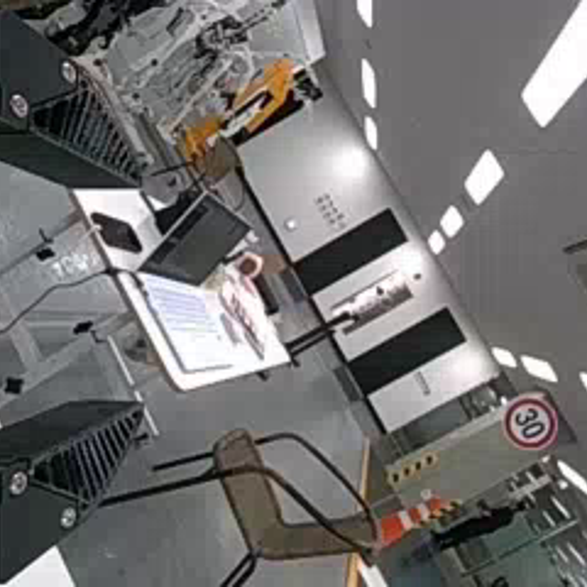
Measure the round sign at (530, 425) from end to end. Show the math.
Actual size ≈ 44.1 cm
Endpoints: (530, 397), (530, 448)
Apparent size = 448 − 397 = 51 px
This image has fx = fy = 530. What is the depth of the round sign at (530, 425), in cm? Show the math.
Distance from the camera = focal length × actual size ÷ apparent size = 530 × 44.1 ÷ 51 = 458.3 cm
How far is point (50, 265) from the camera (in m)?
2.288
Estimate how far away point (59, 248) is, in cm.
244.0
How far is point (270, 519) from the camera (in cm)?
189.5
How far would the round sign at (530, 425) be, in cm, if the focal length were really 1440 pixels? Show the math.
Distance from the camera = focal length × actual size ÷ apparent size = 1440 × 44.1 ÷ 51 = 1245.2 cm
